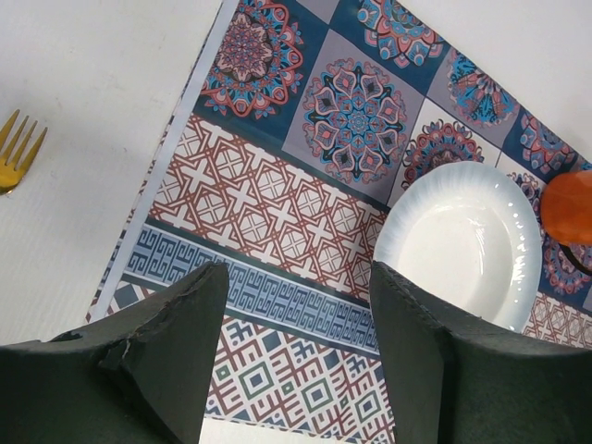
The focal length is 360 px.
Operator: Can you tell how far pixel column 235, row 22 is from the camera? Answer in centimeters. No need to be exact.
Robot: 28
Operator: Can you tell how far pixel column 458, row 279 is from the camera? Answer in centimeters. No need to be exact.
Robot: 37
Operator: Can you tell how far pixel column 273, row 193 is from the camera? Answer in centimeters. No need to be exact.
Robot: 30
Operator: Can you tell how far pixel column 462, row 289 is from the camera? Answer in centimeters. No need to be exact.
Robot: 38
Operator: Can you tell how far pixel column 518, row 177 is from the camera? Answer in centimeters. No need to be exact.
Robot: 41
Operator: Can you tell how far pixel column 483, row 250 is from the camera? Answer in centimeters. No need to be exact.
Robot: 38
